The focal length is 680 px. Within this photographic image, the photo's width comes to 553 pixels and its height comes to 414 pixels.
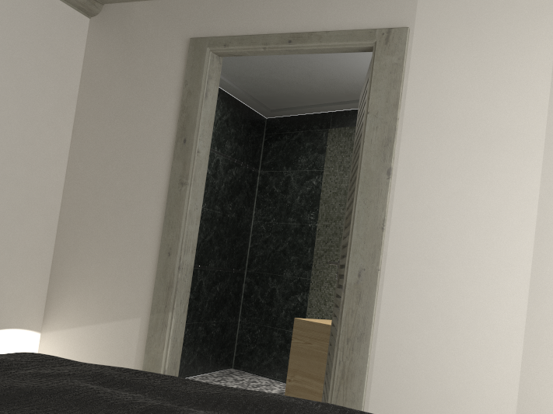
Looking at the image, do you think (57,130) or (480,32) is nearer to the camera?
(480,32)

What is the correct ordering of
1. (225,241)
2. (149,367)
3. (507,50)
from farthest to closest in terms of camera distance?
(225,241) > (149,367) > (507,50)

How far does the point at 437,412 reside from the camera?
3.31 meters

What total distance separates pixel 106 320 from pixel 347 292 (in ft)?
5.63

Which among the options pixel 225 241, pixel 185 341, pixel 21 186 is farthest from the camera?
pixel 225 241

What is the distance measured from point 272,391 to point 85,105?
3092 millimetres

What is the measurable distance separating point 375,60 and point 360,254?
3.50ft

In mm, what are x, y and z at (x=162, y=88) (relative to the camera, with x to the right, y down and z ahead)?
(-711, -753, 4524)

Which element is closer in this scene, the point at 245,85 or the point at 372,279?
the point at 372,279

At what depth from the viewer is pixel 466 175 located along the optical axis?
3.42m

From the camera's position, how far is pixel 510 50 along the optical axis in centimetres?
341

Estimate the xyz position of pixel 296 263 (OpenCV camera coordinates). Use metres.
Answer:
(0.21, 0.58, 7.00)

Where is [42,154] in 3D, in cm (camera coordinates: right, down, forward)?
(-149, -34, 467)

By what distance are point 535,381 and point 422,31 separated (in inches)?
75.3

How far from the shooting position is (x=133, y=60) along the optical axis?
470 centimetres

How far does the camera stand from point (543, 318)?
10.4 feet

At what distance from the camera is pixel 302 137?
725 centimetres

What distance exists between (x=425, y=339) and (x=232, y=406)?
1.87m

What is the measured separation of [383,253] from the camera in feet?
11.6

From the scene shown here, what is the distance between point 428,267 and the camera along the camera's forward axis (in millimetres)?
3426

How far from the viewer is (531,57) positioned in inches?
133

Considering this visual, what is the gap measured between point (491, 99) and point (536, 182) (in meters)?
0.50

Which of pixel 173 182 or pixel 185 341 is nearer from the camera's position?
pixel 173 182
